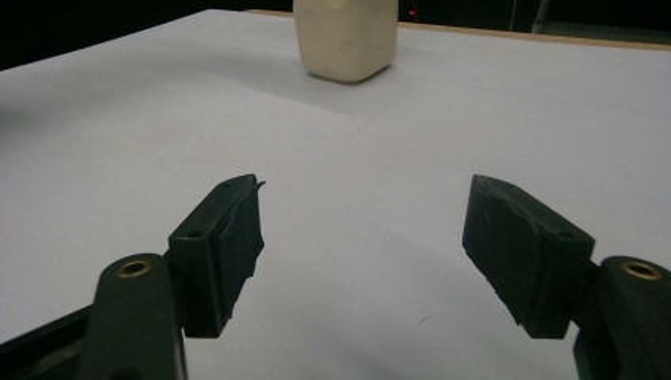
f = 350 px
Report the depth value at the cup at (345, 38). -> 11.8in.
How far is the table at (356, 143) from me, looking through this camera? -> 9.9in.
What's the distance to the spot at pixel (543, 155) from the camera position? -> 8.7in.
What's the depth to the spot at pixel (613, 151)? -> 8.6in.
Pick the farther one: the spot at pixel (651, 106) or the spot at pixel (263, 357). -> The spot at pixel (651, 106).
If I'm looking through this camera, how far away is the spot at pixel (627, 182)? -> 7.7in.
